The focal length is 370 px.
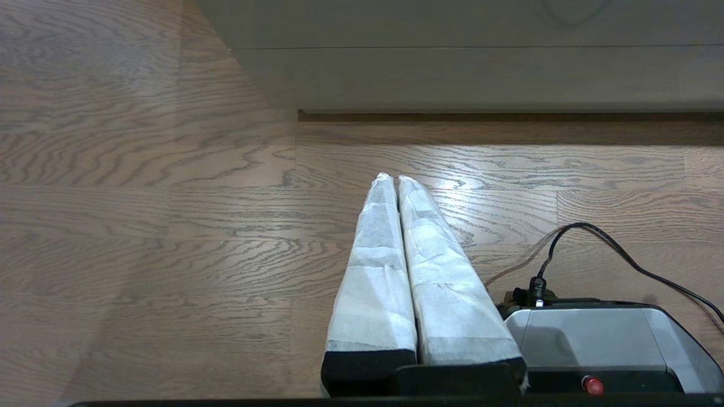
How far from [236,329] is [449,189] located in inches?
24.06

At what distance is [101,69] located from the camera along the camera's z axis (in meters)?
0.95

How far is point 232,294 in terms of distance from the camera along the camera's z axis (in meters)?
0.88

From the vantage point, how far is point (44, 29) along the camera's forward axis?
37.93 inches

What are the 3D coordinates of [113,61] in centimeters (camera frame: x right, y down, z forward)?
(-65.2, -38.4, 94.8)

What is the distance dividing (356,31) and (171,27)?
676mm

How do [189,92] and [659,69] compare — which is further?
[189,92]

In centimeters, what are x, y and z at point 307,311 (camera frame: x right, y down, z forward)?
(-13.2, 24.6, 86.8)

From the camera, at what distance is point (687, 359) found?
1.924 feet

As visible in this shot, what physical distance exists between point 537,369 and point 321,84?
2.090 feet

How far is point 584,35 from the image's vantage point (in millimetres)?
556

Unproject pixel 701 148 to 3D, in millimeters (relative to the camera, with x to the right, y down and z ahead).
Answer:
(807, -143, 867)

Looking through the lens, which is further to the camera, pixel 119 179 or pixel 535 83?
pixel 119 179

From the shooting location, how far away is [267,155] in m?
0.91

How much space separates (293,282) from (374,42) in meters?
0.56

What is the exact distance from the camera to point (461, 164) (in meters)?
0.89

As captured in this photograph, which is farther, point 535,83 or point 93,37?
point 93,37

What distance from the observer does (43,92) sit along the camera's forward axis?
3.098ft

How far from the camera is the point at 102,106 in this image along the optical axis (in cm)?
93.5

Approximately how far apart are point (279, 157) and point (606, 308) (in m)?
0.74

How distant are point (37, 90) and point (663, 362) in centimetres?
149.1
